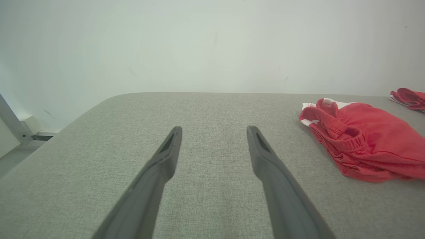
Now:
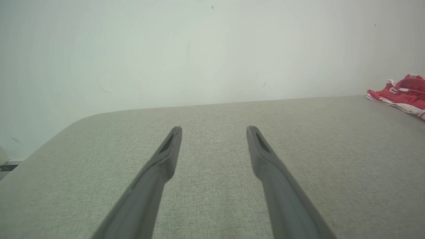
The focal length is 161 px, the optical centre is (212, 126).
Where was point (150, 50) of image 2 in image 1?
[179, 38]
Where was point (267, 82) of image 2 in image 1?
[289, 77]
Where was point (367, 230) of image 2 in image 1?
[377, 209]
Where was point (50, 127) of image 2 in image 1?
[80, 104]
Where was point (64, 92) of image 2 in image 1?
[96, 71]
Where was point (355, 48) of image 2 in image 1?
[382, 51]
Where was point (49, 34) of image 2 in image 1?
[88, 15]
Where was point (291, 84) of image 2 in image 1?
[313, 81]
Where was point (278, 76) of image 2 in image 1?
[300, 72]
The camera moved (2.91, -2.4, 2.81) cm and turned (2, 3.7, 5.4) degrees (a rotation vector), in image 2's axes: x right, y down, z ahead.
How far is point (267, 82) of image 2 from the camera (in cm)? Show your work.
In image 1: (289, 77)
Lens distortion: small
With the camera's turn undone = (289, 77) rotated by (-2, -3.7, -5.4) degrees = (271, 78)
Parallax in x = 271 − 267 = 4 px, too small to triangulate
Estimated depth ≈ 61.0 cm
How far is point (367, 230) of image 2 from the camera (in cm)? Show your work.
In image 1: (377, 209)
Lens distortion: too large to triangulate
Estimated depth ≈ 16.0 cm
